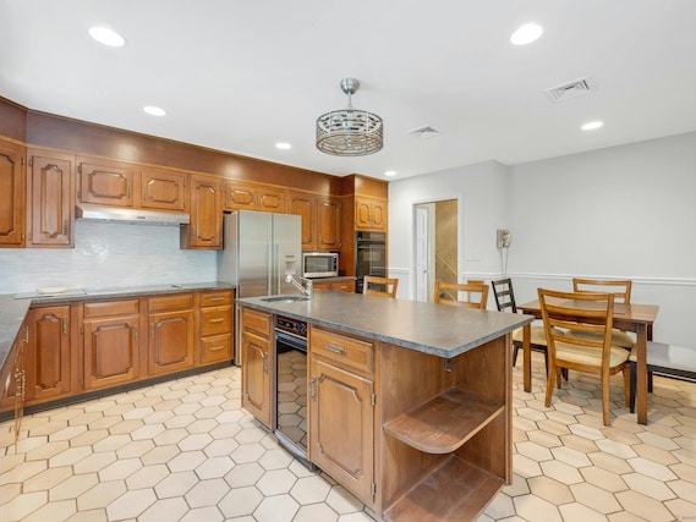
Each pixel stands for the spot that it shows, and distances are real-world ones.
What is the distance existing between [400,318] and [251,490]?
1210 mm

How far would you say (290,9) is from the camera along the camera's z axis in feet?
5.40

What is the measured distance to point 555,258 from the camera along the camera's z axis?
416 centimetres

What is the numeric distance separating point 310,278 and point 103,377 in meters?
2.39

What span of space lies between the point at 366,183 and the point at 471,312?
3.42m

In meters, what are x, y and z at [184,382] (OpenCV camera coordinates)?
(-1.60, 1.18, 3.37)

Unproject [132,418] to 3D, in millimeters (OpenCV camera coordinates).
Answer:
(-1637, 1200, 2625)

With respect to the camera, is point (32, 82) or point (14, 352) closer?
point (14, 352)

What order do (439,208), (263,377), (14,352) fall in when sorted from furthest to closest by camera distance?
(439,208), (263,377), (14,352)

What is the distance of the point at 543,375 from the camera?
3.39 m

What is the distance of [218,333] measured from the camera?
3.60m

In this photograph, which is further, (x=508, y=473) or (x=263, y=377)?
(x=263, y=377)

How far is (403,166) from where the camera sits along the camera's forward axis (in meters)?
4.52

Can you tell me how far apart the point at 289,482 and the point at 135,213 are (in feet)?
8.83

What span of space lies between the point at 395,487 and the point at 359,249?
3.60 meters

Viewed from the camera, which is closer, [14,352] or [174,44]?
[14,352]

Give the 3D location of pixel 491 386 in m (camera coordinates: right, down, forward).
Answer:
(0.76, 0.67, 1.82)

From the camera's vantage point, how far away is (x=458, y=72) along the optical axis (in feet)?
7.21

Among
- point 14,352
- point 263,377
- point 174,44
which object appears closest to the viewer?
point 14,352

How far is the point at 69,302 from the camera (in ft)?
9.06

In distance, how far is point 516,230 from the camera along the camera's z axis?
448 cm

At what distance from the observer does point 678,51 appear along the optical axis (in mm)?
1953

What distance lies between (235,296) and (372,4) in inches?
115
